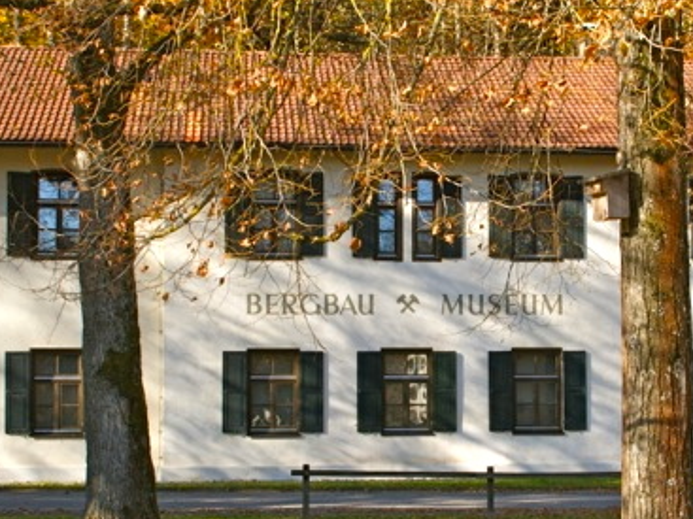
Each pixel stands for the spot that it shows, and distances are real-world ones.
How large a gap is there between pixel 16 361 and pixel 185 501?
5.03 metres

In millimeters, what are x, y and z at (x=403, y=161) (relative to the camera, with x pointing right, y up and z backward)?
(345, 598, -10013)

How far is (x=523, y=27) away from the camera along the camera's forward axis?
1105 centimetres

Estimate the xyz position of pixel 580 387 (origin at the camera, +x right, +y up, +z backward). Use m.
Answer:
(4.13, -2.27, -28.92)

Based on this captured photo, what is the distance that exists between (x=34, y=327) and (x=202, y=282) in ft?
9.78

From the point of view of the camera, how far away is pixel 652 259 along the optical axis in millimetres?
10321

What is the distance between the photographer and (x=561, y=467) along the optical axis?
28.8 metres

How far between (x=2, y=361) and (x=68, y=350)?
115cm

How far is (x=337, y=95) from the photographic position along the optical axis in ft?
35.5

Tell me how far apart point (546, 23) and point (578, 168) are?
18687mm

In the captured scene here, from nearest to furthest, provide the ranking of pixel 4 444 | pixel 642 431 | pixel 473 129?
pixel 642 431
pixel 473 129
pixel 4 444

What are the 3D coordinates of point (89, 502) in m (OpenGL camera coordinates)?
(-2.91, -2.77, -18.76)

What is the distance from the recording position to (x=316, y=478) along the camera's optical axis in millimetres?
28162

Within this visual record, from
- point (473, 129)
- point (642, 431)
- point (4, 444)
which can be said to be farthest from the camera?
point (4, 444)

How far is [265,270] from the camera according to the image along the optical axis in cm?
2847

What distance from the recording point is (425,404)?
28.8m

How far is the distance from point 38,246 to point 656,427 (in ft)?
63.7

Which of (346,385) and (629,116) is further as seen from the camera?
(346,385)

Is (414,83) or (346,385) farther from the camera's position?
(346,385)

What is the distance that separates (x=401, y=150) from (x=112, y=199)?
203 inches

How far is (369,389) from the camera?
28645 mm

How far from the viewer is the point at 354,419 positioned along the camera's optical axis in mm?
28603

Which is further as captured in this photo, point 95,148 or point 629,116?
point 95,148
